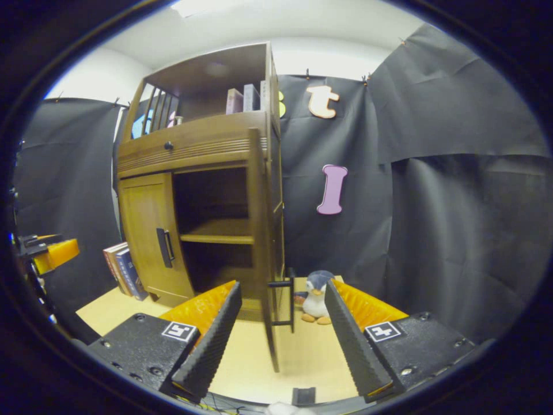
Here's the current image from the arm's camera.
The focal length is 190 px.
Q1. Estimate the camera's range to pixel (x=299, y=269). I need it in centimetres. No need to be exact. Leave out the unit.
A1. 105

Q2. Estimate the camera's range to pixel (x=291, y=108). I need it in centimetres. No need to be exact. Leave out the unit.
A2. 92

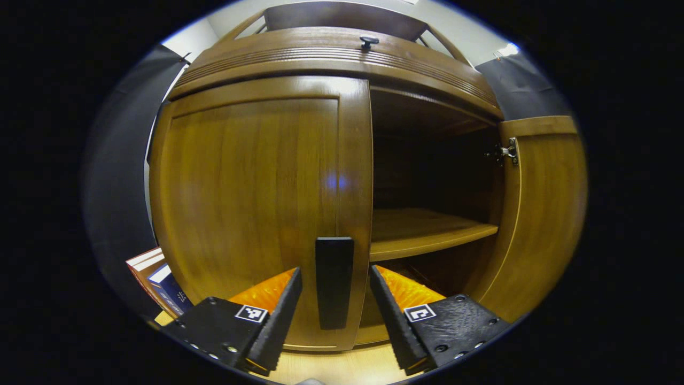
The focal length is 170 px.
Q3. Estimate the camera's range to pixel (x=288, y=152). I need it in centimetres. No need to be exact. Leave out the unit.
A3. 14

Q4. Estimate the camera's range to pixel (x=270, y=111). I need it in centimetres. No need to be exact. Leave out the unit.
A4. 13

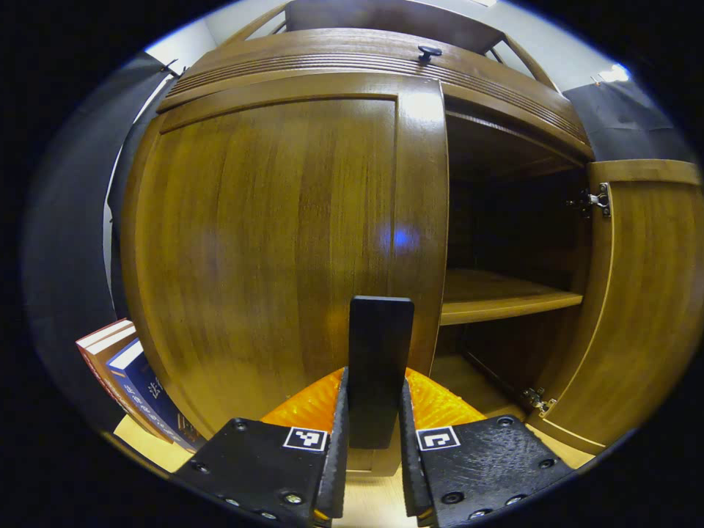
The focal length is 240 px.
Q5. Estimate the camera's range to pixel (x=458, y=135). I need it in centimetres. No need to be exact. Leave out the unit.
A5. 21

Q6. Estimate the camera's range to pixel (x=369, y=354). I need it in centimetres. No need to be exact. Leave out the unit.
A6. 12

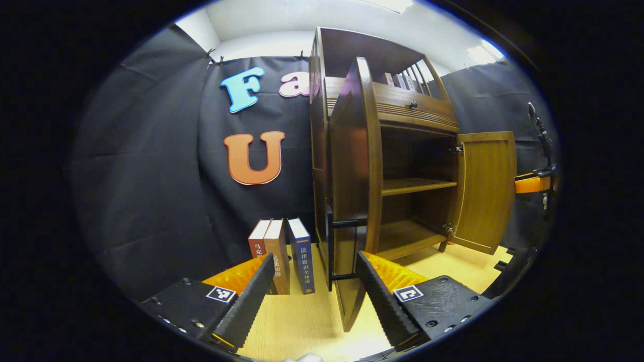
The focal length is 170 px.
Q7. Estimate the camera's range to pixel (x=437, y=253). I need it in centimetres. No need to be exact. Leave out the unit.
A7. 54

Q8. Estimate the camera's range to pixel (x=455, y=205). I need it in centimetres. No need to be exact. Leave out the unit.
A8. 49

